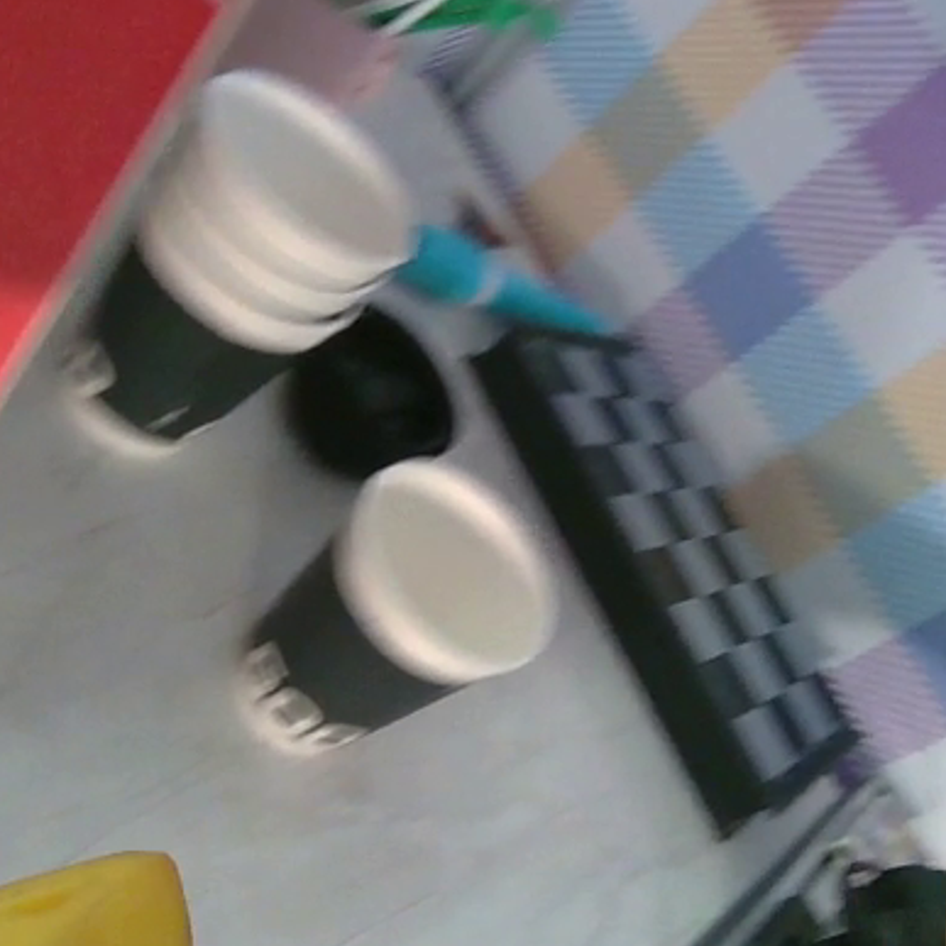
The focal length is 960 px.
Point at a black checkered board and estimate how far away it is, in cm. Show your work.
Location: (653, 475)
Opposite edges: (576, 341), (817, 772)
Apparent span = √((817 - 576)² + (772 - 341)²) = 494 px
Real span ≈ 34.1 cm
Depth = focal length · real span / apparent span = 960 · 34.1 / 494 = 66.3 cm
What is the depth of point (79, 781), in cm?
32.3
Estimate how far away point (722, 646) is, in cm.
61.6
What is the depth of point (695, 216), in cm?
82.1
